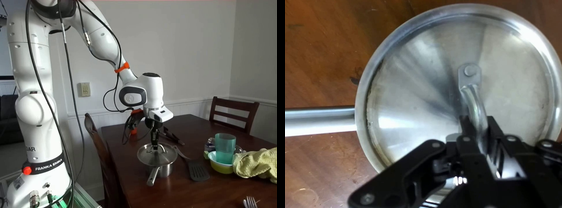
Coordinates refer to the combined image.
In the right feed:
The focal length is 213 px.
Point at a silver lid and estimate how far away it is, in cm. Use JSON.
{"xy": [413, 99], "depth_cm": 18.0}
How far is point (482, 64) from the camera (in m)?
0.177
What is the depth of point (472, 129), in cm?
14.3
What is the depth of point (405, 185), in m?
0.092
